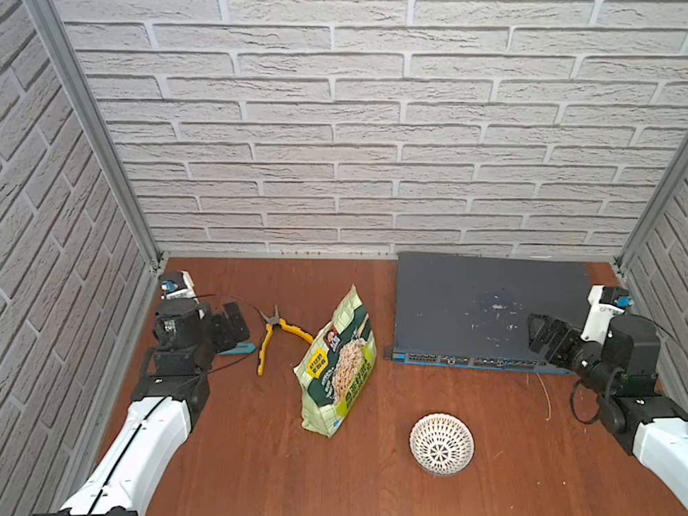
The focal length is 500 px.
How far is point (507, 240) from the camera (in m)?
1.239
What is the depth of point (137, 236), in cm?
118.2
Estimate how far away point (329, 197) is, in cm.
114.0
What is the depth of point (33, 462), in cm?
83.2
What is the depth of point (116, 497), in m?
0.452
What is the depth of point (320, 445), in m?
0.930
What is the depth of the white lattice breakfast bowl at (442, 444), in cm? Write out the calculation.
True span ≈ 10.9 cm
Opposite edges: (419, 422), (464, 467)
Span in the image = √((464 − 419)² + (467 − 422)²) = 64 px
Distance from the camera = focal length × true span ÷ span in the image = 500 × 10.9 ÷ 64 = 85.2 cm
